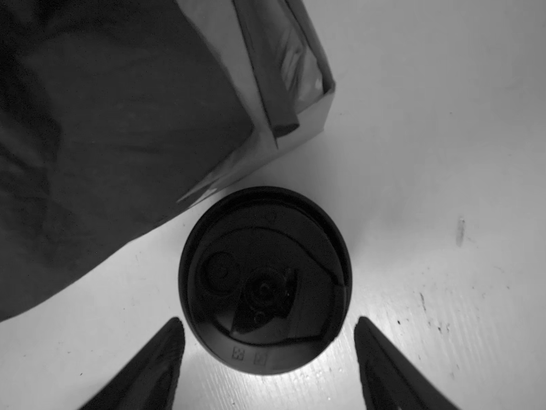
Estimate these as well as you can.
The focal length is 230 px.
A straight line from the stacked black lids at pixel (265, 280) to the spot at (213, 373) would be 3.8 inches long.
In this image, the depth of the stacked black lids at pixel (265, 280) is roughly 4.1 inches.
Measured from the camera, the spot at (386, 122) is 5.3 inches away.
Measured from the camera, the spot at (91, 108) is 3.4 inches away.
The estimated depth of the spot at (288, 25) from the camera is 3.3 inches.
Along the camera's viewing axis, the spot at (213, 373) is 6.1 inches out.
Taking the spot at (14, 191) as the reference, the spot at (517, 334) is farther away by 1.9 inches.
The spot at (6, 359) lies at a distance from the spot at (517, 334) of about 13.7 inches.
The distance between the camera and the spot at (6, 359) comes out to 7.0 inches.
